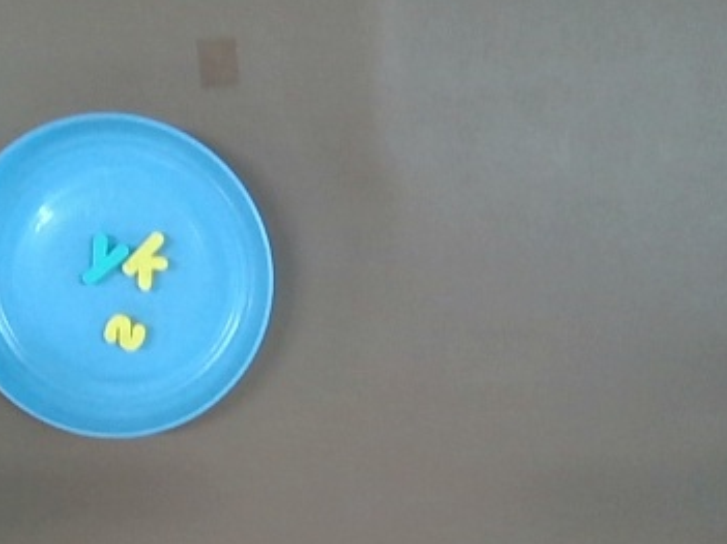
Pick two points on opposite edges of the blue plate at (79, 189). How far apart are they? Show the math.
True size ≈ 19.7 cm
Edge pixels: (110, 114), (110, 435)
Size in pixels = 435 - 114 = 321 px
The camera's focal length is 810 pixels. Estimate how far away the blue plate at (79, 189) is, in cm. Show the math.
Distance = focal length * true size / size in pixels = 810 * 19.7 / 321 = 49.7 cm
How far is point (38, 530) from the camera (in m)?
0.541
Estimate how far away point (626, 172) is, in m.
0.509
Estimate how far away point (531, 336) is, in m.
0.526
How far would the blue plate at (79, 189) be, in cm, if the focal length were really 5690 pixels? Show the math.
Distance = focal length * true size / size in pixels = 5690 * 19.7 / 321 = 349.2 cm
